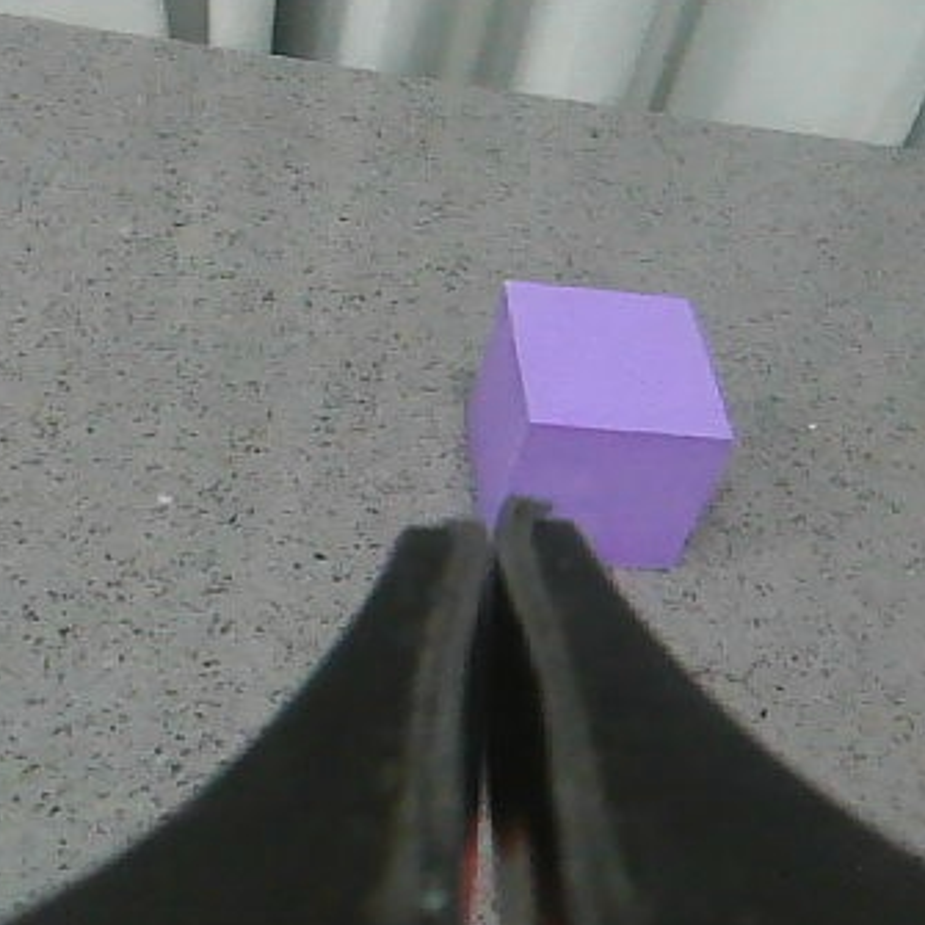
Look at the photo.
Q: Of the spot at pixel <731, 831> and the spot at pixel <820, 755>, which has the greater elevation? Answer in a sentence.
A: The spot at pixel <731, 831> is higher.
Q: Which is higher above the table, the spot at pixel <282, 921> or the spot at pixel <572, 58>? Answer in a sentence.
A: The spot at pixel <282, 921> is higher.
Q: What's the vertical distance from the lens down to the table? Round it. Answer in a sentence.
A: The camera is at 32 cm.
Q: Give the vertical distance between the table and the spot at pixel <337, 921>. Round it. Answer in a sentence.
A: It's 25 cm up.
